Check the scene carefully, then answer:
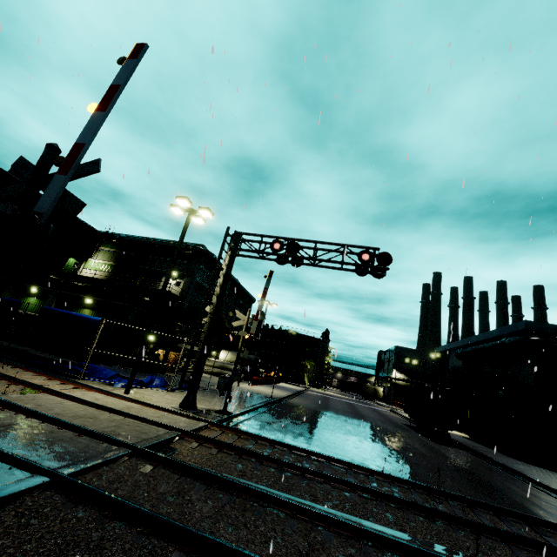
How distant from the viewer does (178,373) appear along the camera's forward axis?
28859 mm

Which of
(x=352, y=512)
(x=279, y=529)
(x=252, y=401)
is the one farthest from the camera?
(x=252, y=401)

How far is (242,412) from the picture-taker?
14.9 metres

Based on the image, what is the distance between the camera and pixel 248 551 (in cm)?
430

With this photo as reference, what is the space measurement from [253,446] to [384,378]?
77.4m

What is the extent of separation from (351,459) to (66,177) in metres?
13.0

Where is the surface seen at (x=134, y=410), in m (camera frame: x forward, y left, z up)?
(10.33, 5.34, -4.89)

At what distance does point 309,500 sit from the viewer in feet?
22.3

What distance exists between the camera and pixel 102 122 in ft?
14.8

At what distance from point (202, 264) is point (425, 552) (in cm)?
3369

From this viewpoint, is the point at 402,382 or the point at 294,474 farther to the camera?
the point at 402,382

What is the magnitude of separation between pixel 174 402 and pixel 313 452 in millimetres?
7145

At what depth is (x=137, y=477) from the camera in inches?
225

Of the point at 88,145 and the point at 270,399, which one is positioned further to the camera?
the point at 270,399

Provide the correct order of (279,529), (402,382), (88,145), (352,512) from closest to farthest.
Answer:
(88,145), (279,529), (352,512), (402,382)

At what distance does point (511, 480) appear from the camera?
1439 centimetres

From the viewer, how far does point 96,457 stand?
5875 mm

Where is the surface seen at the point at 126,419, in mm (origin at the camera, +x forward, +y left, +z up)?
(8969, 4891, -4554)

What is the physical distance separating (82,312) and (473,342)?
4029 cm

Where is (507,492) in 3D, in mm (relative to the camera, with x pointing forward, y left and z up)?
(11953, -9843, -9170)

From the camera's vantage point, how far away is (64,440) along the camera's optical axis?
6.39m

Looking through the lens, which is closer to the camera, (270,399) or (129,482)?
(129,482)

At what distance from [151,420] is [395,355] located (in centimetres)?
7556
